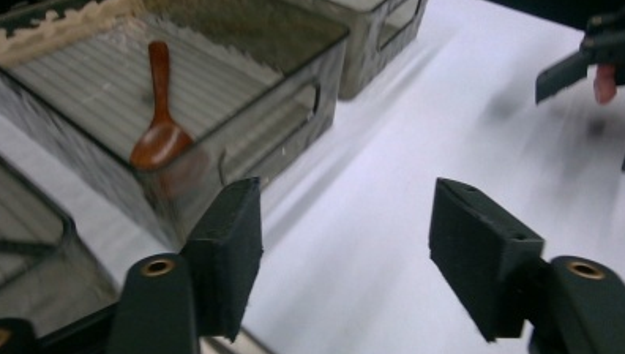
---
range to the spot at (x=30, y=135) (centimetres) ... 22.9
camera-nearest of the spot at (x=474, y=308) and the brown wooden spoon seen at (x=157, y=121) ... spot at (x=474, y=308)
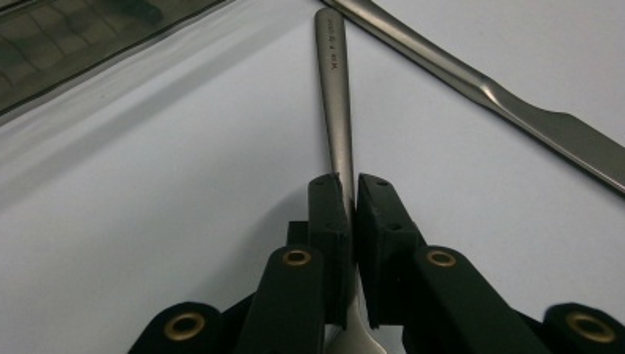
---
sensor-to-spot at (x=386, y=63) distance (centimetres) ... 14.7
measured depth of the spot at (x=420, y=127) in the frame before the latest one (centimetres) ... 27.6
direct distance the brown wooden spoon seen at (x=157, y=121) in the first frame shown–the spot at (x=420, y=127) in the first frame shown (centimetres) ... 20.1
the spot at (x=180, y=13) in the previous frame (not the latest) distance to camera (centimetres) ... 31.0
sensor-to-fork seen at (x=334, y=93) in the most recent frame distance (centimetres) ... 13.5
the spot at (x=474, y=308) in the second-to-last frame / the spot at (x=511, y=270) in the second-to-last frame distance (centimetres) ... 1.5
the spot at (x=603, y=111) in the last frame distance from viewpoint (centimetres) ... 14.3
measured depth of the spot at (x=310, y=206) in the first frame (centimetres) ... 22.1
